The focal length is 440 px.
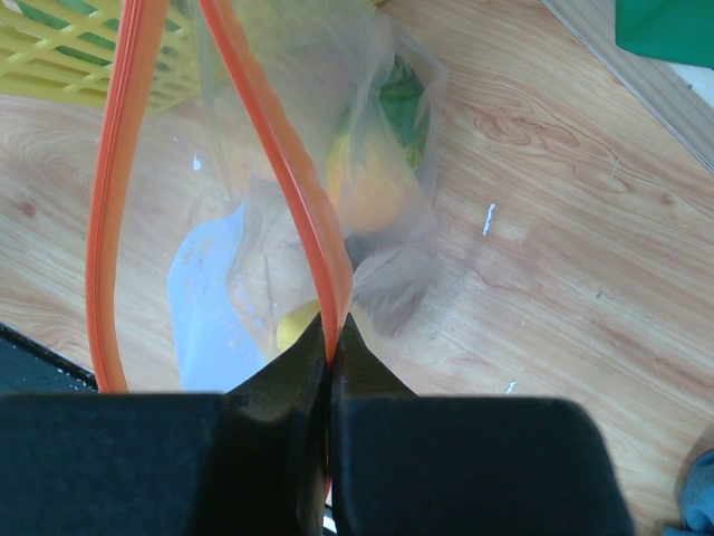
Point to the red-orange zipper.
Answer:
(301, 201)

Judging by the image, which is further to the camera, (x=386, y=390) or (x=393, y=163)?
(x=393, y=163)

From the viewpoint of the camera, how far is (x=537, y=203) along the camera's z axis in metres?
0.35

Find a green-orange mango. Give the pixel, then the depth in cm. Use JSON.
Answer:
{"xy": [373, 179], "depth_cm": 32.2}

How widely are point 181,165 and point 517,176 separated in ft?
0.93

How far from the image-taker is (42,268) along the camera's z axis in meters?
0.41

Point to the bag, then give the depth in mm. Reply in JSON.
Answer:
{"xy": [379, 123], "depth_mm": 325}

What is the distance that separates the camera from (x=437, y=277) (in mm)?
363

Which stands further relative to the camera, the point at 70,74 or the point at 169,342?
the point at 169,342

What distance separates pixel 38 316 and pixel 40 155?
0.498ft

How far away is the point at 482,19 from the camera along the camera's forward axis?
337 millimetres

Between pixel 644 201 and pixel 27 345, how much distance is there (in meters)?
0.57

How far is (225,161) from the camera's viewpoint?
1.224 ft

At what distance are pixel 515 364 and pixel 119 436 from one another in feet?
1.22

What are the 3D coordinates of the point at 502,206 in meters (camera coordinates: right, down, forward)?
(0.120, -0.048, 0.351)

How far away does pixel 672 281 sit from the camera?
0.34 metres

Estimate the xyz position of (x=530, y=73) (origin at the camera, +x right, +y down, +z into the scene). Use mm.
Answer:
(138, -150, 337)

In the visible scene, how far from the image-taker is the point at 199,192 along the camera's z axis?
38.0 cm

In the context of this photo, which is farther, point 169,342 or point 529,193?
point 169,342

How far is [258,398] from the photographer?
0.252 feet
